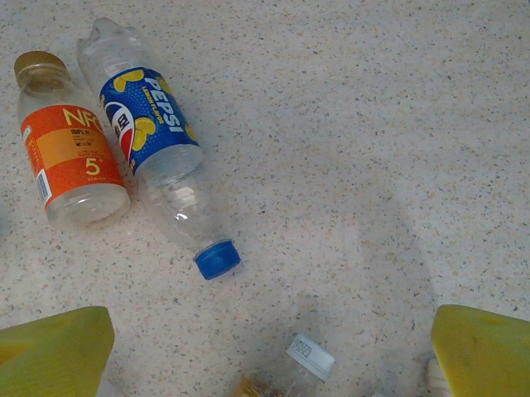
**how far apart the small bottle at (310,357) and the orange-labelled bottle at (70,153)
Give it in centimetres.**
22.1cm

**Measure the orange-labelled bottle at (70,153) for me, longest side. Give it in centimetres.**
16.0cm

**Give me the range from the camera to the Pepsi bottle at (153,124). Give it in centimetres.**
23.8cm

